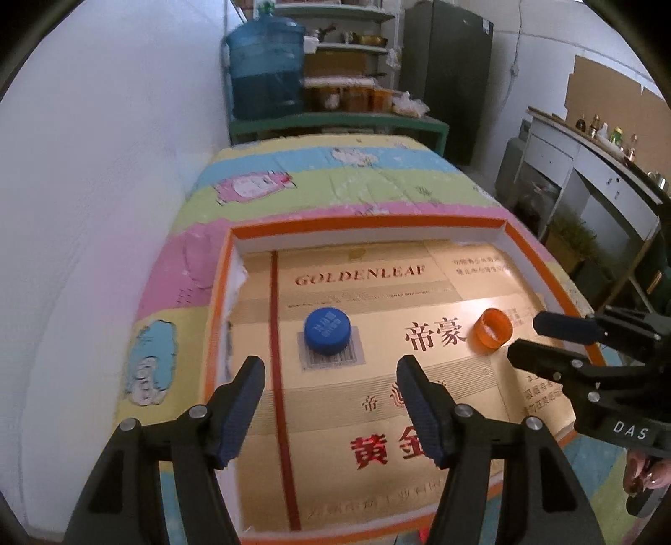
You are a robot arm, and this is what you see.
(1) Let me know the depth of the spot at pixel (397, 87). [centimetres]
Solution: 147.3
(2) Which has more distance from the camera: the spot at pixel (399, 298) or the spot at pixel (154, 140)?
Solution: spot at pixel (154, 140)
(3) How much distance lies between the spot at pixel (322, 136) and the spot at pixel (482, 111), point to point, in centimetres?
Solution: 191.5
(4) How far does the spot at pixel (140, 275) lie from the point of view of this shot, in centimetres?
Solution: 20.8
